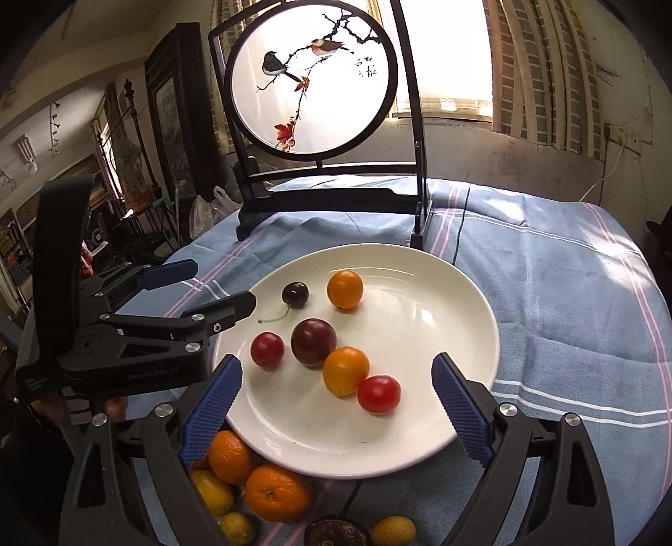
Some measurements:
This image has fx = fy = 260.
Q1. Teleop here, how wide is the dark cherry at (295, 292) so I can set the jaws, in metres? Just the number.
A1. 0.029

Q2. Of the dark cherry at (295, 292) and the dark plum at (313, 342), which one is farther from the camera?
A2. dark cherry

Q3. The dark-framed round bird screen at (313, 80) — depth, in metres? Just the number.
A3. 0.304

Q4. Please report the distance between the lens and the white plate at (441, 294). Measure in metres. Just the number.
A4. 0.252

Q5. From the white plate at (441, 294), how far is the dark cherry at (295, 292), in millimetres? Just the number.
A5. 154

